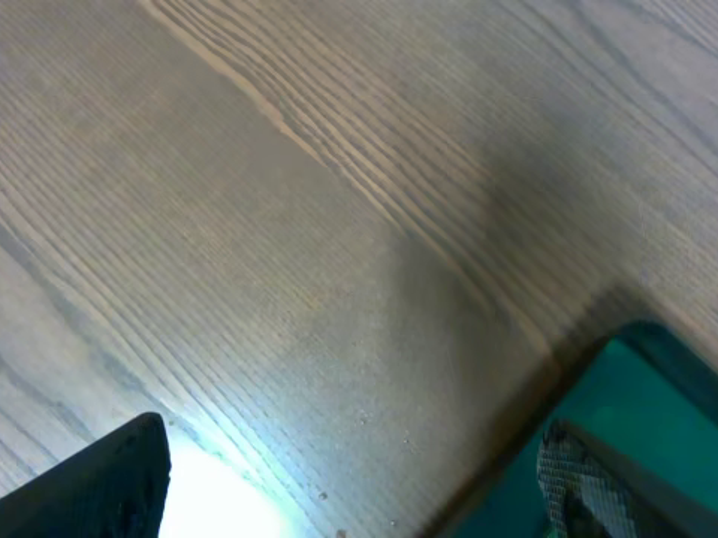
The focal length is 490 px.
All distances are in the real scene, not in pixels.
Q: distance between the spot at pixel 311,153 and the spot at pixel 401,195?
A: 7.1 cm
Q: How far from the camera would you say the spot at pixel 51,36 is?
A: 35.8 cm
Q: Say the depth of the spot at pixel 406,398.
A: 31.3 cm
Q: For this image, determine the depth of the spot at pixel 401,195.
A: 34.4 cm
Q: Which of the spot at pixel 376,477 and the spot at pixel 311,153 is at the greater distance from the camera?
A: the spot at pixel 311,153
